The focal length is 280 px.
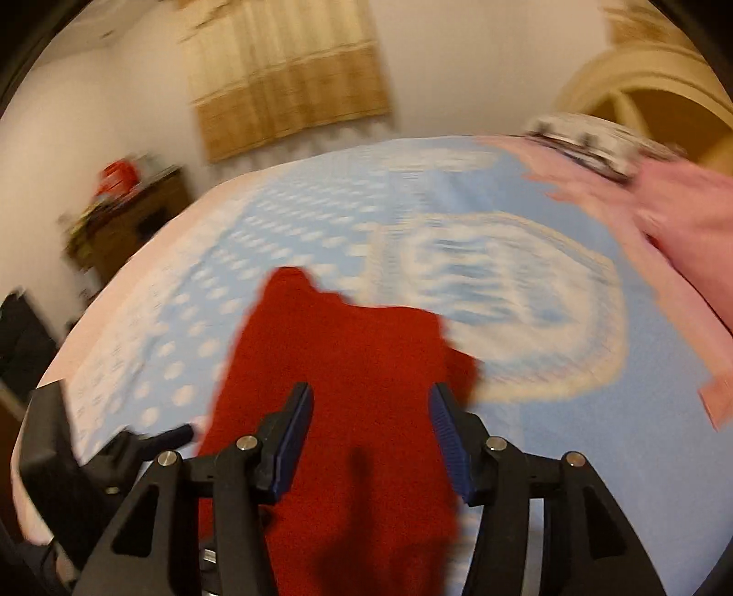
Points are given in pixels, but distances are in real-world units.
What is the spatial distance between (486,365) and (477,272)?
128 millimetres

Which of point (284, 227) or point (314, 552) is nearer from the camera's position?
point (314, 552)

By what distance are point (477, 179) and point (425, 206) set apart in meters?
0.19

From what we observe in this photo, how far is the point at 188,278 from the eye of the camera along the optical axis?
0.46 m

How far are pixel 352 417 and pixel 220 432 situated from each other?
0.10 meters

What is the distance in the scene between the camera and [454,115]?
61.37 inches

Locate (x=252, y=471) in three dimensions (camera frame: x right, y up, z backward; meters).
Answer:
(-0.033, -0.044, -0.065)

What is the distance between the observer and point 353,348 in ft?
0.72

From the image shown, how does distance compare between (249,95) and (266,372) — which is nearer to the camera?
(266,372)

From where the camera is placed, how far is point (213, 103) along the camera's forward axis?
4.824 ft

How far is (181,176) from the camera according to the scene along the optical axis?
190.6 centimetres

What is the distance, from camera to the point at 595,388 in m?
0.17

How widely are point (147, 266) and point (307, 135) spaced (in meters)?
1.69

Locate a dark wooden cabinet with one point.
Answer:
(133, 216)

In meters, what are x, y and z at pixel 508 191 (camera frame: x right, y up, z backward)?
(0.271, 0.240, -0.461)

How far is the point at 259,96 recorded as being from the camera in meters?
1.46

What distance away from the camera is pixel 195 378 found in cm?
27.0

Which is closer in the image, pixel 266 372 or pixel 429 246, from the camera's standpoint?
pixel 266 372
